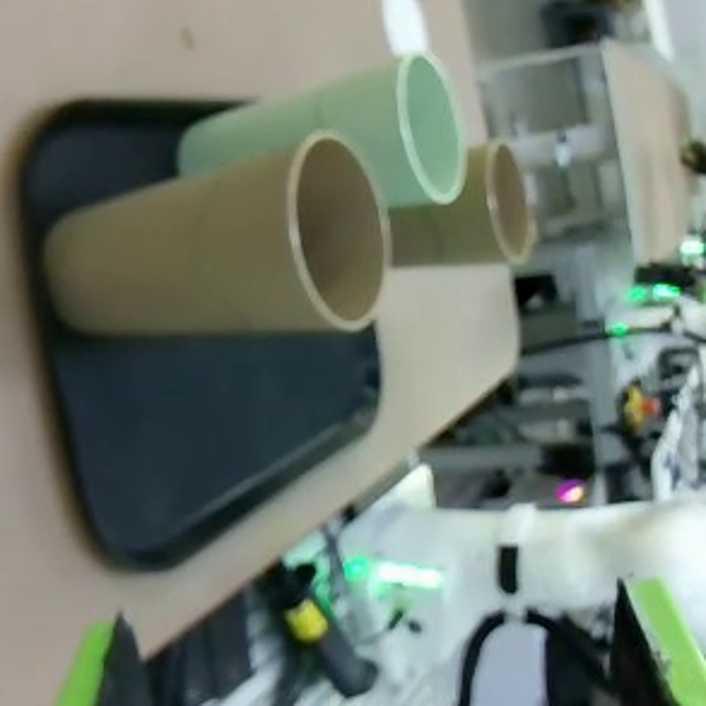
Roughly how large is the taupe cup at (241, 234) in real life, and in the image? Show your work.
Real size ≈ 16.8 cm
Edges: (48, 238), (386, 231)
Size in pixels = √((386 - 48)² + (238 - 231)²) = 338 px
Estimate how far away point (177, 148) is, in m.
0.537
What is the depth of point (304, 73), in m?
0.683
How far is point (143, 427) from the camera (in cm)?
48.5
